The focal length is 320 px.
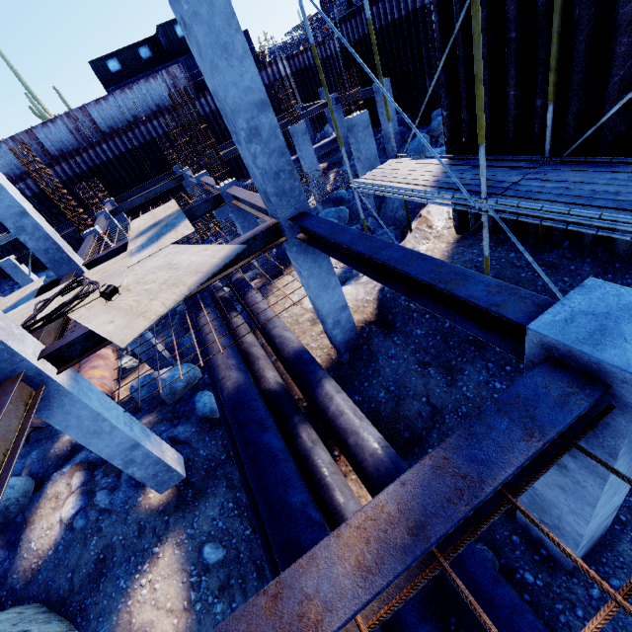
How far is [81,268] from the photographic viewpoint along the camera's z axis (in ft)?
28.6

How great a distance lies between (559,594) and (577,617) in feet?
0.64

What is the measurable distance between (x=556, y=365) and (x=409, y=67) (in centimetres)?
1997

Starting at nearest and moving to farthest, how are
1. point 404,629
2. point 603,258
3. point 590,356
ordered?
1. point 590,356
2. point 404,629
3. point 603,258

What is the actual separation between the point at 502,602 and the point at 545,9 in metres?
7.44

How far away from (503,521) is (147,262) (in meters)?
7.52

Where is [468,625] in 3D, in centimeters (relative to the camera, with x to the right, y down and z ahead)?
(151, 307, 314)

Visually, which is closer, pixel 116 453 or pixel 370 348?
pixel 116 453

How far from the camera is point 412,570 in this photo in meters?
1.70

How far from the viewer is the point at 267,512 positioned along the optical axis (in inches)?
155

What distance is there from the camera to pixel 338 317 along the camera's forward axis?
7047mm

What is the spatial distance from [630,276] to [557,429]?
562 cm

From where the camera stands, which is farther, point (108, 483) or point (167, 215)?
point (167, 215)

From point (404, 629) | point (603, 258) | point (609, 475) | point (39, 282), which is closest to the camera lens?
point (609, 475)

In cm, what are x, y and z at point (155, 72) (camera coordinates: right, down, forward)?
(-1235, -1873, 2431)

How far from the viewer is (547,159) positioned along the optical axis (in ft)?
17.7

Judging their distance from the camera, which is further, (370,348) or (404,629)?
(370,348)

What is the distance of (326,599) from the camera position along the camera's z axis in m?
1.45

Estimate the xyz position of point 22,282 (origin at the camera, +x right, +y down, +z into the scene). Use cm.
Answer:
(-1509, -170, 1623)

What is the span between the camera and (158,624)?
544 centimetres

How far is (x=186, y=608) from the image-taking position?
18.2ft

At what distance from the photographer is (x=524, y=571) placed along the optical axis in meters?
3.66

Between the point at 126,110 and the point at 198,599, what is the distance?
3082 centimetres
